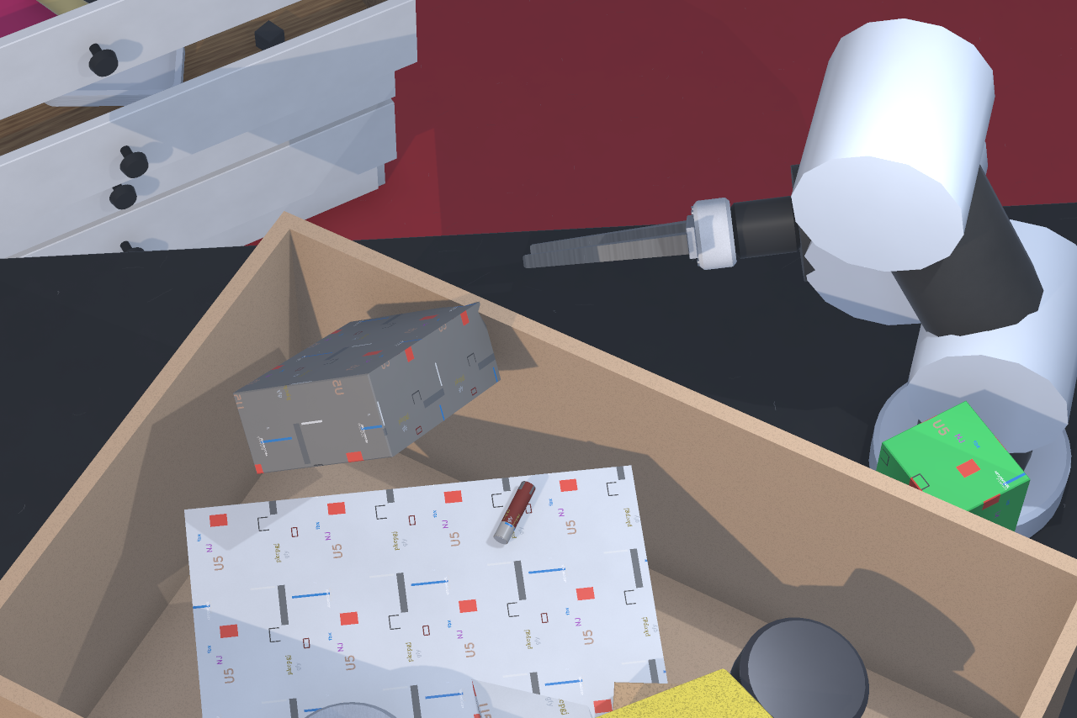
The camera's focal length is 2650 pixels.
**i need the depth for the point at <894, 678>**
1.84 metres.

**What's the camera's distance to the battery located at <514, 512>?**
1.74 metres.

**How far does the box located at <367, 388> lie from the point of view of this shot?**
1.63 metres.

